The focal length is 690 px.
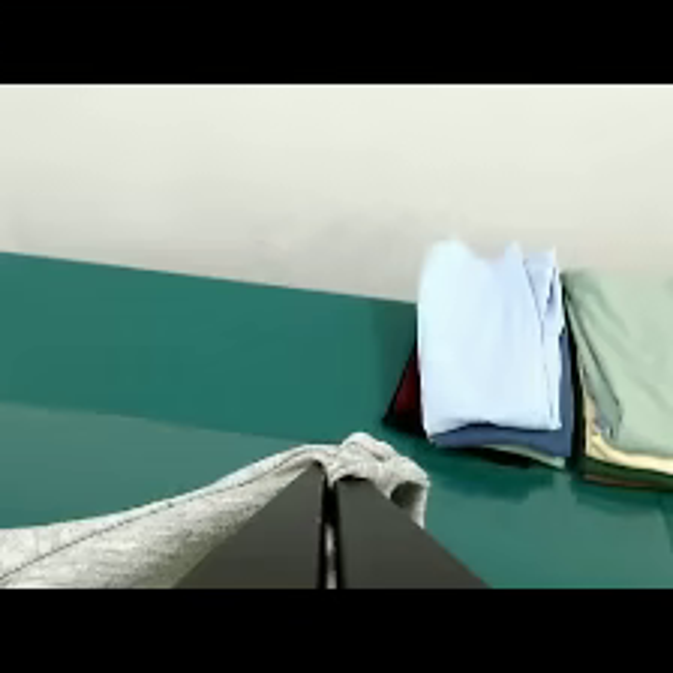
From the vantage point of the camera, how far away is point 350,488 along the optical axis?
0.489ft

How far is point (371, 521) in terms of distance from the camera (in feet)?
0.430

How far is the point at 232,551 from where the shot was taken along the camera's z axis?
11.6 centimetres

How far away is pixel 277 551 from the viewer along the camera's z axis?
0.116 m

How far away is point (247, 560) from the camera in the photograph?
11.2 cm

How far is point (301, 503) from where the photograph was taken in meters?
0.138
